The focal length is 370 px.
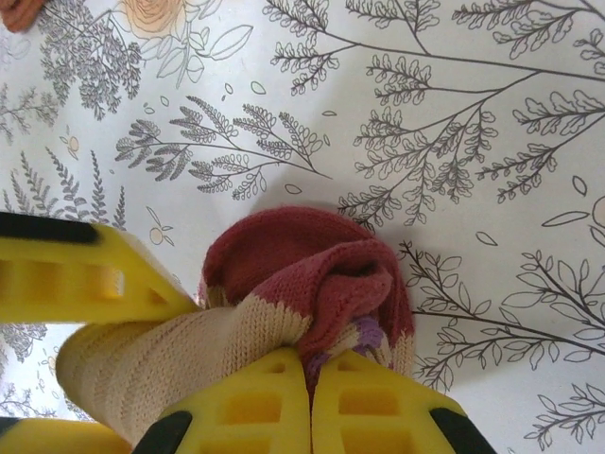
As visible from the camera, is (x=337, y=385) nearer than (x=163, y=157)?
Yes

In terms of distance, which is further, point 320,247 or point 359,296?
point 320,247

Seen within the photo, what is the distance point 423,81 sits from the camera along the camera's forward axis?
10.0cm

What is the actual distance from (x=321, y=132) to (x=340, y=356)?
0.223 feet

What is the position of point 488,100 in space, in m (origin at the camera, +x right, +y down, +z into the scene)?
(0.046, -0.032, 0.093)

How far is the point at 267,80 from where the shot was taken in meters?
0.125

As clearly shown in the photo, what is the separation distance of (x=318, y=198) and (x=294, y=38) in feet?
0.169

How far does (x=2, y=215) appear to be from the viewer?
0.085 meters

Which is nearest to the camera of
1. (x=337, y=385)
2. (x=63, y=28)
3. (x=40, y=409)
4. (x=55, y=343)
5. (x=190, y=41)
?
(x=337, y=385)

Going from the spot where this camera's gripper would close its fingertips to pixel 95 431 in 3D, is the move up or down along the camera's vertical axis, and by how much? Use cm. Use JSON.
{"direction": "down", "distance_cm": 2.4}

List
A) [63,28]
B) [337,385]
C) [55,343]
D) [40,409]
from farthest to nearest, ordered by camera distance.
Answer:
1. [40,409]
2. [55,343]
3. [63,28]
4. [337,385]

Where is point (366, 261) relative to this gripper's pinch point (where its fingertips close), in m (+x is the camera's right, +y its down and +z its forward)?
(0.014, -0.027, 0.000)

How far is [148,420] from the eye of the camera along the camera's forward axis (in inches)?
3.43

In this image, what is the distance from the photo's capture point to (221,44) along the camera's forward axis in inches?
5.20

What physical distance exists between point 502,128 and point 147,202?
141mm

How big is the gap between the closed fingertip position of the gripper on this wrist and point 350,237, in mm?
38

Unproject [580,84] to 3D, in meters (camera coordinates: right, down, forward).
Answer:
(0.063, -0.032, 0.083)

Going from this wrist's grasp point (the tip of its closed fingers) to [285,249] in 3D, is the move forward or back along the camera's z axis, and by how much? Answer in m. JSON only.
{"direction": "forward", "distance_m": 0.022}

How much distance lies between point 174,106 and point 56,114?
0.298 feet

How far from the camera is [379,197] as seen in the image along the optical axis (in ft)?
0.363

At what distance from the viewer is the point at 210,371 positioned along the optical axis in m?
0.084

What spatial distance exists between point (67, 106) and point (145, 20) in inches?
2.76

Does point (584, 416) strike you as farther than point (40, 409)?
No

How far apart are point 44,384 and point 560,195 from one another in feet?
0.998

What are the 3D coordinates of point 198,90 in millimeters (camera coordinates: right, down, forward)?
(-41, -52, 141)

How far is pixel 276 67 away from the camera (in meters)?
0.122

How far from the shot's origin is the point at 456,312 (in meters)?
0.104
